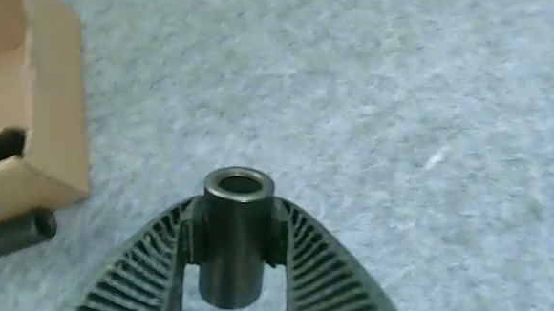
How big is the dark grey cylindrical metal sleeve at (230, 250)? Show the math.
Actual span ≈ 3.9 cm
Opposite edges: (223, 308), (241, 167)
Apparent span = √((241 − 223)² + (308 − 167)²) = 142 px
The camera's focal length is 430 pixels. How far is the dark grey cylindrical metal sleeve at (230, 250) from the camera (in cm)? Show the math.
Depth = focal length × actual span ÷ apparent span = 430 × 3.9 ÷ 142 = 11.8 cm
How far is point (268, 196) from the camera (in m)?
0.110
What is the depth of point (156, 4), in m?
0.295
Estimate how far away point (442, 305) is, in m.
0.163
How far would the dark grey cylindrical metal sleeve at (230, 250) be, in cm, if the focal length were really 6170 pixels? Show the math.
Depth = focal length × actual span ÷ apparent span = 6170 × 3.9 ÷ 142 = 169.5 cm
